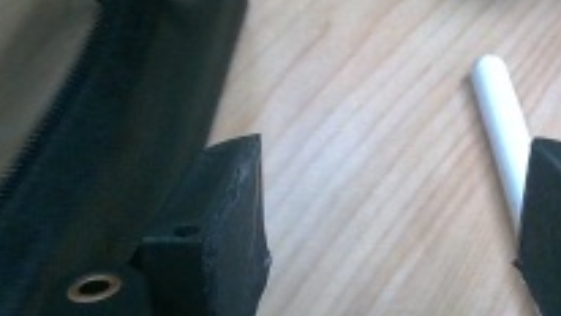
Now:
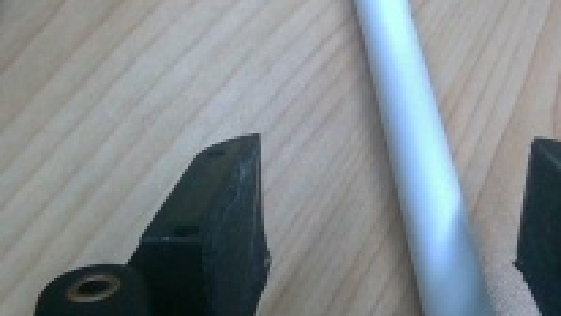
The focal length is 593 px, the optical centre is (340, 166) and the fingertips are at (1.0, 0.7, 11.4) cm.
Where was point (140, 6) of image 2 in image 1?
[321, 108]
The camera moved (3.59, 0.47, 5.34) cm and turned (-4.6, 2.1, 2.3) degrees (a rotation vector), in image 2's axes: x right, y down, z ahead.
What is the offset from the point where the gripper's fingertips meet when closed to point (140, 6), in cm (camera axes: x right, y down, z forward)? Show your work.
Match in image 1: (321, 108)
Lens distortion: small
Corrected for the turn = (321, 108) rotated by (4.6, -2.1, -2.3) degrees = (296, 61)
Parallax in x = 296 − 140 = 156 px
Pixels from centre = 296 − 340 = -44 px
Depth = (focal length × move right − pixels from centre × move ahead) ÷ parallax = (593 × 3.59 − (-44) × 5.34) ÷ 156 = (2128.87 − (-234.96)) ÷ 156 = 2363.83 ÷ 156 = 15.2 cm
Right of the camera = (x − centre x) × depth ÷ focal length = (140 − 340) × 15.2 ÷ 593 = -5.1 cm
Down from the camera = (y − centre y) × depth ÷ focal length = (6 − 166) × 15.2 ÷ 593 = -4.1 cm
From the fingertips = (right, down, depth) − fingertips = (-5.1, -4.1, 15.2) − (1.0, 0.7, 11.4) = (-6.1, -4.8, 3.8) cm
Between the fingers? no
